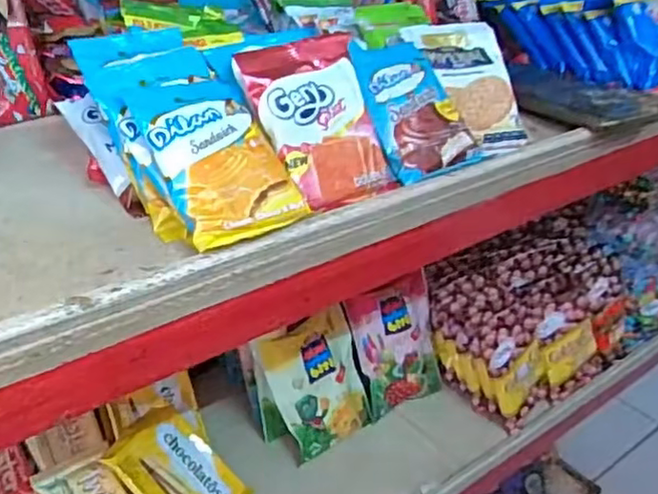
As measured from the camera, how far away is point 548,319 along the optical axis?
2.654 feet

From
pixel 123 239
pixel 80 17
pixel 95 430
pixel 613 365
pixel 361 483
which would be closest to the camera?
pixel 123 239

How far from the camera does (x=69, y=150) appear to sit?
0.403 meters

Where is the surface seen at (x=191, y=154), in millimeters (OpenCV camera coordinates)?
(-72, -47, 325)

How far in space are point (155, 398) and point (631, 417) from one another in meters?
1.216

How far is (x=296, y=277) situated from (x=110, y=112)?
0.438 feet

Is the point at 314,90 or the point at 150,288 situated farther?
the point at 314,90

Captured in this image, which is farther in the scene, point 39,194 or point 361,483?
point 361,483

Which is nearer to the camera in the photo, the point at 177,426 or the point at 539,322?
the point at 177,426

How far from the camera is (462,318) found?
77.0cm

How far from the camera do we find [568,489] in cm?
121.1

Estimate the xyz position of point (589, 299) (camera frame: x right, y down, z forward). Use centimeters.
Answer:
(31.2, 6.5, 83.6)

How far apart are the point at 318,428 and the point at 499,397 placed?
0.215 meters

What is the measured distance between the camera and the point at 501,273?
0.841 metres

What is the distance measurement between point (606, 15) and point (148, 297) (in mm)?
478

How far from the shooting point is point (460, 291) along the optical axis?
809 mm

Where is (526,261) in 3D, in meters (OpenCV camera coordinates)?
(0.246, 0.019, 0.859)

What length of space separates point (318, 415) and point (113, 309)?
1.486 feet

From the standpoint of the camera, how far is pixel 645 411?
1491 millimetres

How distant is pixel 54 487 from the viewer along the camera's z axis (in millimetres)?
574

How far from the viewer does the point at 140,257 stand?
1.030 ft

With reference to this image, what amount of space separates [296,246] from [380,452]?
0.469 metres

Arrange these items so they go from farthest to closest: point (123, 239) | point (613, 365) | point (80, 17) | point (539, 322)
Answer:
point (613, 365)
point (539, 322)
point (80, 17)
point (123, 239)
